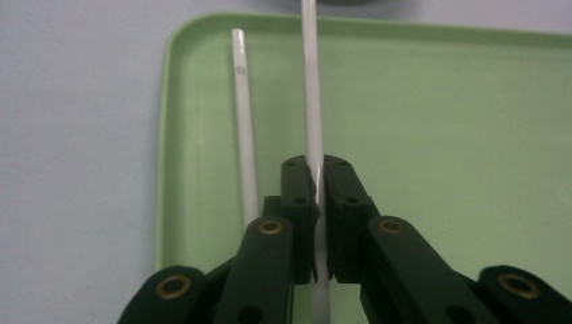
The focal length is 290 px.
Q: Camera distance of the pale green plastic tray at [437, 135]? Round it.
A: 16 cm
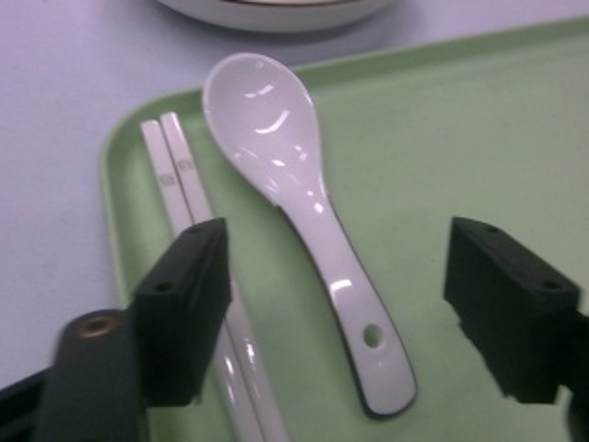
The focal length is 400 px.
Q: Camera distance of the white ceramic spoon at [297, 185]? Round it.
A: 14 cm
